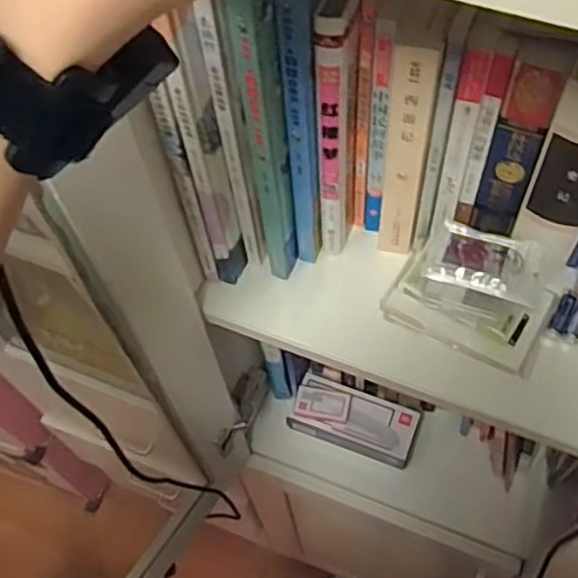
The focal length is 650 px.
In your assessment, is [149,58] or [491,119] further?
[491,119]

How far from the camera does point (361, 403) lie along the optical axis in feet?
2.814

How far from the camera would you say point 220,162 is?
48.5cm

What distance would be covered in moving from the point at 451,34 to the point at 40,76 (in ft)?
1.003

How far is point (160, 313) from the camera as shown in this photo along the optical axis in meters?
0.542

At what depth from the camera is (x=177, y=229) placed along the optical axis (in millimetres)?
516

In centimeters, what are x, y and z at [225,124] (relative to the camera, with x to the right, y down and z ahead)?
(-4.3, -11.4, 45.4)

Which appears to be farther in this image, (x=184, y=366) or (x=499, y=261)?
(x=184, y=366)

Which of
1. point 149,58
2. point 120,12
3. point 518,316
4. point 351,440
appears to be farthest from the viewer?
point 351,440

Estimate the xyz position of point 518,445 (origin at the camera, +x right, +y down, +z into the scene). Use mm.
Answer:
(288, 196, 798)

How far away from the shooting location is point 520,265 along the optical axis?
51.9 centimetres

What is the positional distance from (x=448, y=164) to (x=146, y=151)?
0.238 meters

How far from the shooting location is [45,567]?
1.525 meters

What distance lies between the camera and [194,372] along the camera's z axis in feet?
2.008

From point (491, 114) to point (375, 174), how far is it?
0.112m

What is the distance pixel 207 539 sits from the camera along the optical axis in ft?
4.718

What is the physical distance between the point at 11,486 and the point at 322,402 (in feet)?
3.244

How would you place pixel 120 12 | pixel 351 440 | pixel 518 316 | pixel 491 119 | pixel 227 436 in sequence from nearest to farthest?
pixel 120 12, pixel 491 119, pixel 518 316, pixel 227 436, pixel 351 440

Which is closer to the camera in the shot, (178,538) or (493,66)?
(493,66)

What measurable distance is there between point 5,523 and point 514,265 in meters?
1.382

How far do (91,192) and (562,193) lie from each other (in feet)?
1.097

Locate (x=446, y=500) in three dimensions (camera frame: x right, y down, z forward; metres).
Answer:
(0.211, 0.283, 0.860)

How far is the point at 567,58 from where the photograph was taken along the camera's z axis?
1.374 feet
